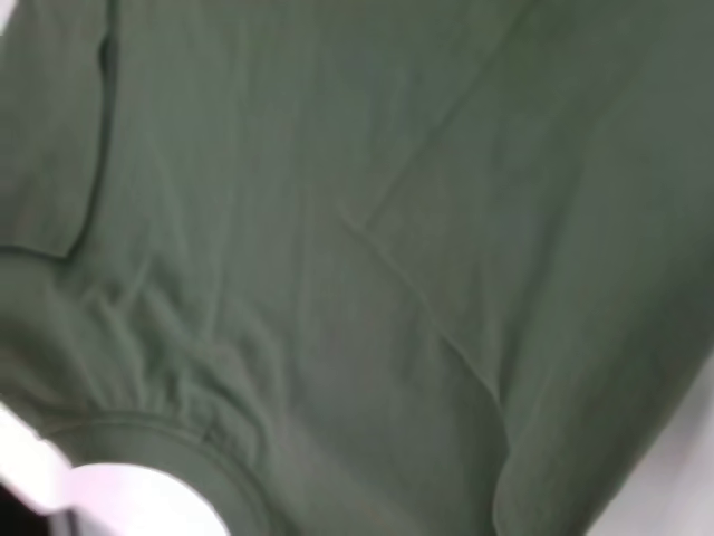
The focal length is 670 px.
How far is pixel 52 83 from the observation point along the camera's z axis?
471 millimetres

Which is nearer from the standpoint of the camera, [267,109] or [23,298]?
[267,109]

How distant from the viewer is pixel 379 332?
0.332 metres

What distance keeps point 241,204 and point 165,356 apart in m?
0.106

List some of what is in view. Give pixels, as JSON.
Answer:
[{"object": "ribbed collar", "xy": [166, 430]}]

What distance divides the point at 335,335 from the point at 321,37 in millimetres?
154

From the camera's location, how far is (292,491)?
367 mm

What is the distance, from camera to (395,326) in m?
0.328

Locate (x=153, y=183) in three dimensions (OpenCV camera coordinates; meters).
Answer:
(-0.133, -0.055, 0.431)

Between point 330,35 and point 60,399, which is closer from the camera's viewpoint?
point 330,35

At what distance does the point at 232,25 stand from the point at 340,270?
0.517 ft

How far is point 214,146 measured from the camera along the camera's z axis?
1.314 ft

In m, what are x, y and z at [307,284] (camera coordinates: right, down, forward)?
(-0.030, 0.007, 0.358)

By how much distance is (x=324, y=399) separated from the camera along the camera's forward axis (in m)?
0.350

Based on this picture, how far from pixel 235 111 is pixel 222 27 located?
48 mm

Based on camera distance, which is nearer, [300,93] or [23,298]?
[300,93]

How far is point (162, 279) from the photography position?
423 millimetres

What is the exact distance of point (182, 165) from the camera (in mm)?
416
